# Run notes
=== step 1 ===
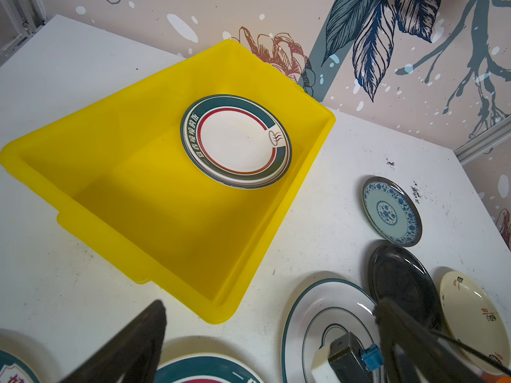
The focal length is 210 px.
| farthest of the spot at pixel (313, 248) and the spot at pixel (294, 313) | the spot at pixel (313, 248) |
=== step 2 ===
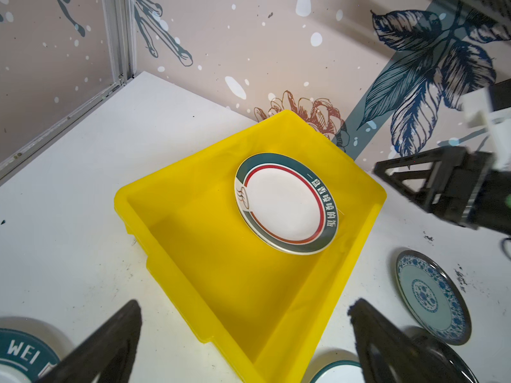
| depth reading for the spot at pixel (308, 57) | 46.0 centimetres |
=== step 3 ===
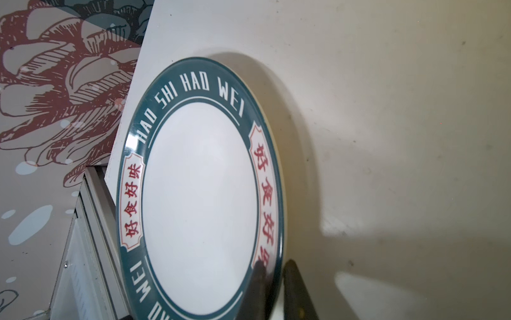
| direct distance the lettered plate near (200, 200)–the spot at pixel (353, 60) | 11.8 centimetres |
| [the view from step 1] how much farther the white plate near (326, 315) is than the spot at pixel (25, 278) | 6.4 centimetres |
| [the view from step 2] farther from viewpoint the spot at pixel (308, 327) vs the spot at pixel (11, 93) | the spot at pixel (11, 93) |
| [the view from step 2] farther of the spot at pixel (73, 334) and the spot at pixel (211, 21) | the spot at pixel (211, 21) |
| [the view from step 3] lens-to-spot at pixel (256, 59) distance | 12.7 centimetres |
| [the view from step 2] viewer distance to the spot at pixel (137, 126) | 40.7 centimetres |
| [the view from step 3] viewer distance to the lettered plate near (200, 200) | 14.7 centimetres |
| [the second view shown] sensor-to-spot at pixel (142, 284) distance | 26.8 centimetres |
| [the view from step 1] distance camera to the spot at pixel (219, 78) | 43.6 centimetres |
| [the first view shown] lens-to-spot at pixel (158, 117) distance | 34.3 centimetres |
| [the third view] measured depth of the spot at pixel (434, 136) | 6.9 centimetres |
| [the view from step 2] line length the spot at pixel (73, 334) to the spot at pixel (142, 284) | 7.6 centimetres |
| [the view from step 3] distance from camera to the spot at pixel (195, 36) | 17.2 centimetres |
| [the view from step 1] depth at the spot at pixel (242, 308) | 28.5 centimetres |
